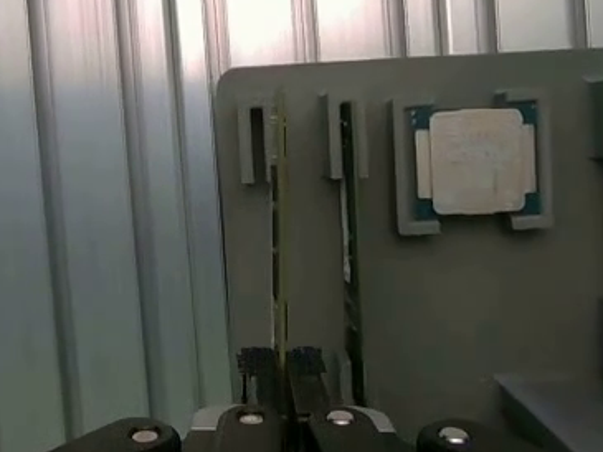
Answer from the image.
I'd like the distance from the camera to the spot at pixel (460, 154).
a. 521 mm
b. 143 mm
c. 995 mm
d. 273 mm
d
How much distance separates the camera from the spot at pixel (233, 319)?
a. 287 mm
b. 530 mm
a
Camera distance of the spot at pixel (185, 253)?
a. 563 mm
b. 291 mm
b
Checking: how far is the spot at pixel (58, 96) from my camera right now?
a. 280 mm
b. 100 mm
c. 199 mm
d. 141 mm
a
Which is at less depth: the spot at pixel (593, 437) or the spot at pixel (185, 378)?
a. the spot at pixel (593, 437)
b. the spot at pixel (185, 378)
a
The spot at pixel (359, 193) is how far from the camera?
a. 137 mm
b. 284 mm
b
